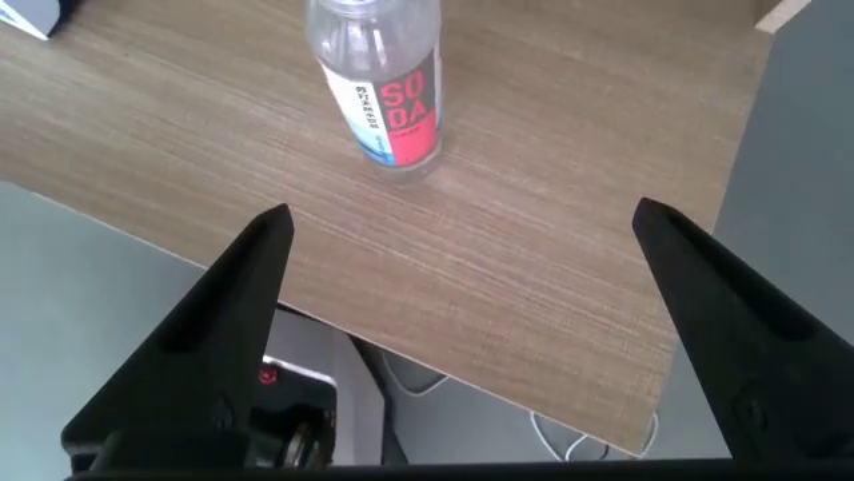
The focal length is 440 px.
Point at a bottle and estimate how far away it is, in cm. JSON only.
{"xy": [371, 35], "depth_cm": 15.6}
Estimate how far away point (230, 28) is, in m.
0.356
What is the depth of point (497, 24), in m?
0.348
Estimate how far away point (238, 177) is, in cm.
33.2
